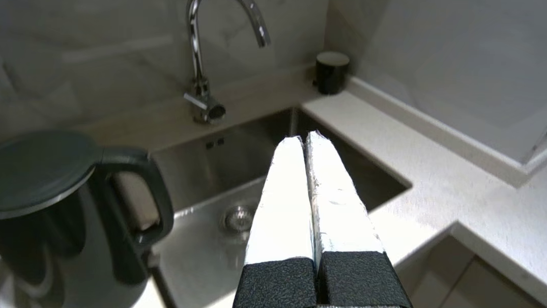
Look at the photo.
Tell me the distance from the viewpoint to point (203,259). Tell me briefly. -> Close to 76.0 centimeters.
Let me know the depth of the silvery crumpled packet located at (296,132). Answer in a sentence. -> I can't answer that: there isn't a silvery crumpled packet in the photo.
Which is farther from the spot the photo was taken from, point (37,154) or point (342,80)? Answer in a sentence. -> Point (342,80), it's more distant.
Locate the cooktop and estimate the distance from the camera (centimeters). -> No cooktop in view, so I can't say.
